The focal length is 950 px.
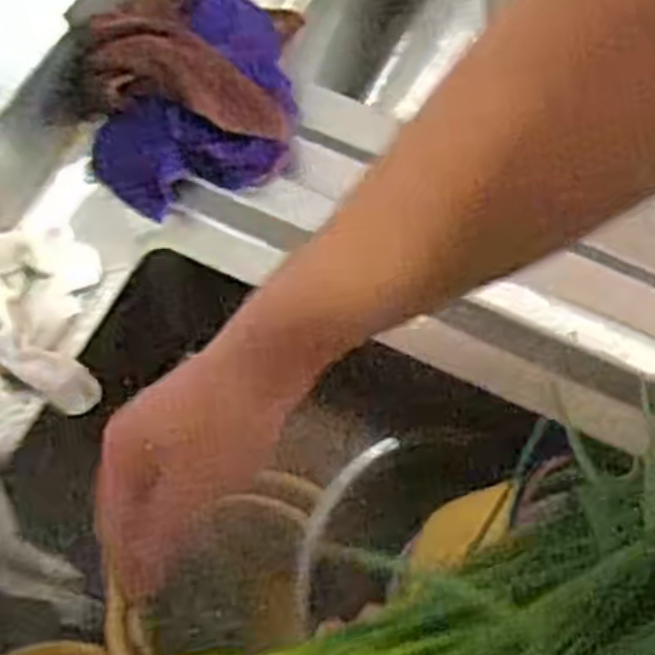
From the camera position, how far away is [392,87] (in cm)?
89.4

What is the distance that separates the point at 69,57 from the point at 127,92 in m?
0.042

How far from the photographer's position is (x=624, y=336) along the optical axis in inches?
23.20

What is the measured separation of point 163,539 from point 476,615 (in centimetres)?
17.8

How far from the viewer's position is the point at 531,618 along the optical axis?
1.359 feet

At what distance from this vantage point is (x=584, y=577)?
0.424 m

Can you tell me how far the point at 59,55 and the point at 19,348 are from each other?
0.185m

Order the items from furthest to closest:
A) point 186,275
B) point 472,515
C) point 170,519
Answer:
point 186,275 > point 472,515 > point 170,519

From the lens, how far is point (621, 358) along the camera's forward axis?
1.908 ft

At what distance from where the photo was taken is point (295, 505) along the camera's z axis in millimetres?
657

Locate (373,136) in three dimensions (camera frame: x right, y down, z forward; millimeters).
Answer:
(36, -139, 704)

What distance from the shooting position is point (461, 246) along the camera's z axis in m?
0.423

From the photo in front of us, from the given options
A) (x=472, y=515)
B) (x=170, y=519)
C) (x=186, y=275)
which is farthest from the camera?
(x=186, y=275)

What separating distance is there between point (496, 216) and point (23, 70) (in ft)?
1.110

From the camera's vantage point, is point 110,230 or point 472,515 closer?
point 472,515

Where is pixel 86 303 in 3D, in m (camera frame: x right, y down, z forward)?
(-0.149, -0.014, 0.622)

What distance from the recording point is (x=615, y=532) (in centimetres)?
44.4

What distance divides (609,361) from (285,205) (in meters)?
0.238

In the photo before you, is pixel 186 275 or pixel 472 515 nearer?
pixel 472 515

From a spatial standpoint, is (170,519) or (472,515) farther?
(472,515)

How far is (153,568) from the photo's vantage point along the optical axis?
1.678 ft

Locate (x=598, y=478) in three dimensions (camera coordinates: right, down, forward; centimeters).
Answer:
(14.0, 7.8, 47.3)

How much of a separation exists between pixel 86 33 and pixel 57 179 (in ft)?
0.310
